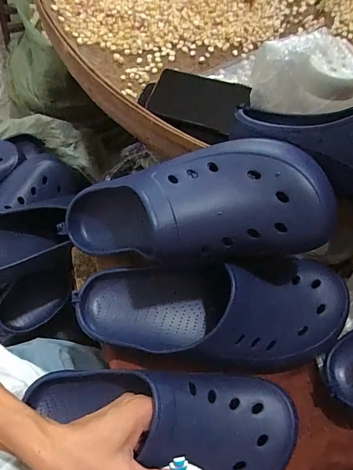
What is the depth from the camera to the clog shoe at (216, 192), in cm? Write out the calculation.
Opposite edges: (66, 211), (336, 199)
Real span across the line of sight ≈ 27.8 cm
Span in pixels = √((336 - 66)² + (211 - 199)²) = 270 px
Focal length ≈ 340 px
Depth = focal length × real span / span in pixels = 340 × 27.8 / 270 = 35.0 cm
